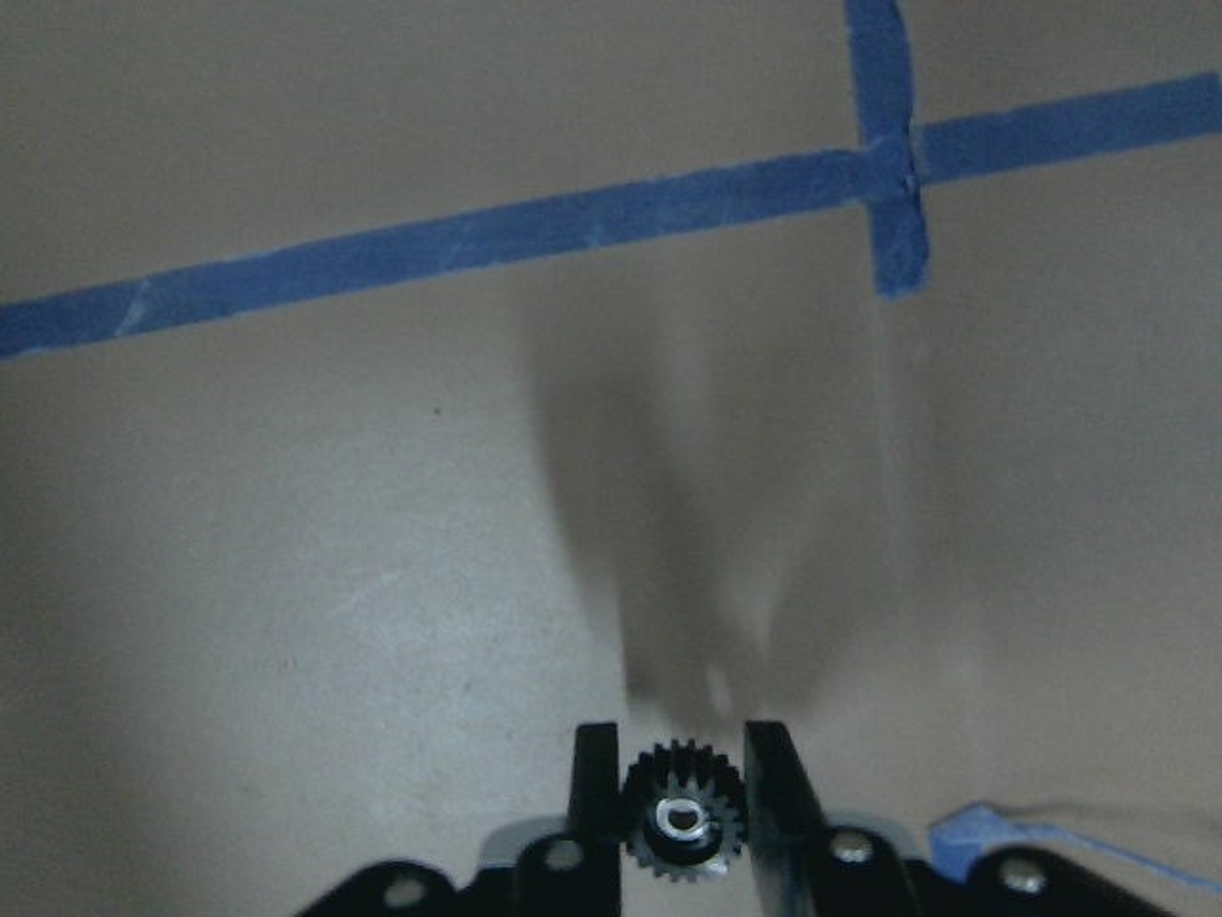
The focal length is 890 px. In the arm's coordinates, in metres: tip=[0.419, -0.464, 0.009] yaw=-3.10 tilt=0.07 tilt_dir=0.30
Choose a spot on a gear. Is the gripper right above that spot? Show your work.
Gear: at (684, 797)
Where the gripper would land: (680, 778)
Offset right in the image ≈ 0.000 m
Offset up in the image ≈ 0.007 m, ignoring height (the point only appears below the landing spot because of the viewpoint)
Image right, in the arm's axes = (cos(yaw), sin(yaw)) = (cos(-3.10), sin(-3.10)) = (-0.999, -0.042)
Image up, in the arm's axes = (-sin(yaw), cos(yaw)) = (0.042, -0.999)
Move = offset right × image right + offset up × image up = 0.000 × (-0.999, -0.042) + 0.007 × (0.042, -0.999) = (0.000, -0.007) m
Goal = tip + move = (0.419, -0.464) + (0.000, -0.007) = (0.419, -0.471) m
Distance to move = √(0.000² + (-0.007)²) = 0.007 m
Lined up (within 0.02 m)? 0.007 < 0.02, so yes
